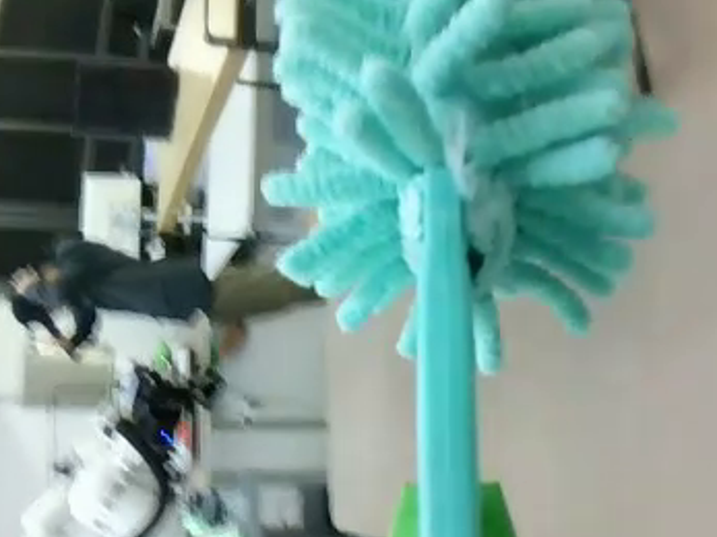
[request] How far off is pixel 122,467 from the duster at pixel 441,81, in millimeters?
[reply] distance from the duster at pixel 441,81 to pixel 122,467 is roughly 1004 mm
[request] Is it pixel 176,449 or the duster at pixel 441,81 that's closer to the camera?
[reply] Comparing pixel 176,449 with the duster at pixel 441,81, the nearer to the camera is the duster at pixel 441,81.
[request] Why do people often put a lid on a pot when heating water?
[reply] A lid traps heat and steam, so the water boils sooner.
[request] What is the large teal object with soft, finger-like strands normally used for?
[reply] Wiping dust off surfaces
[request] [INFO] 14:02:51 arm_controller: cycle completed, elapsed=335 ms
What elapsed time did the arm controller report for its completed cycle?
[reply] The reported elapsed time was 335 ms.
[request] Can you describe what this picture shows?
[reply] A fluffy teal tool with a long handle is held up close to the camera, with a blurry, sideways view of a room, a person in dark clothing and some equipment behind it.
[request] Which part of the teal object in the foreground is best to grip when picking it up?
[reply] Its firm, straight handle
[request] What is the distance between the camera and pixel 122,467, in millimeters?
[reply] Pixel 122,467 is at a depth of 1025 mm.
